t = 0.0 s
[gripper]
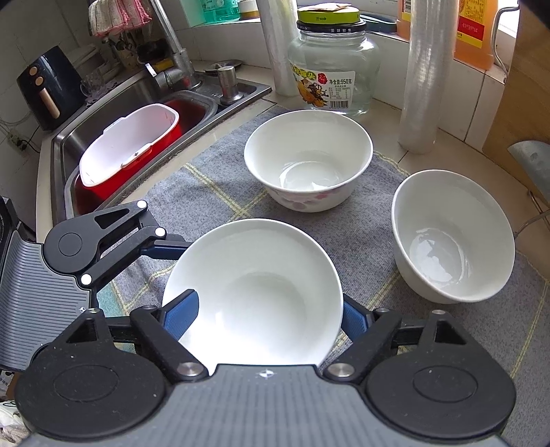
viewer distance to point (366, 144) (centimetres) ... 20.0
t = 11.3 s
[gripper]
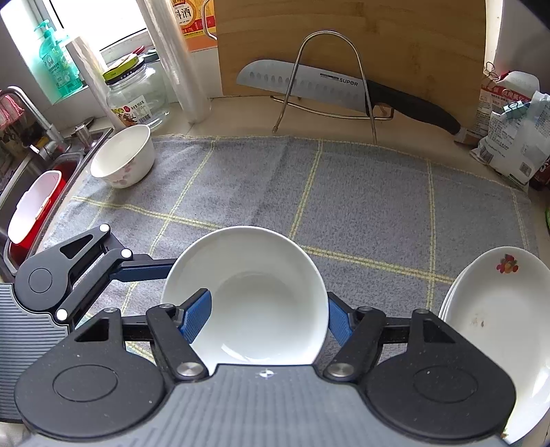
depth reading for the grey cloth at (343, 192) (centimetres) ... 27.4
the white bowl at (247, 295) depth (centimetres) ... 15.3
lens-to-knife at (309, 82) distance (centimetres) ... 27.3
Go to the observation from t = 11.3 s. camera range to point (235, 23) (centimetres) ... 24.8
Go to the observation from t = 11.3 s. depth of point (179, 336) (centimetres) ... 7.1
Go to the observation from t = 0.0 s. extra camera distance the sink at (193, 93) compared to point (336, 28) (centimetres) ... 24.8
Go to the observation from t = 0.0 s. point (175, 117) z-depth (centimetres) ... 37.0
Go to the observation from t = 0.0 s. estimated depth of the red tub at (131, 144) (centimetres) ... 45.0
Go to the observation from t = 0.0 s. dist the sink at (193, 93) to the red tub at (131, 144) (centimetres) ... 16.4
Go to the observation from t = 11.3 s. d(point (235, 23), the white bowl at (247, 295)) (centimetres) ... 33.0
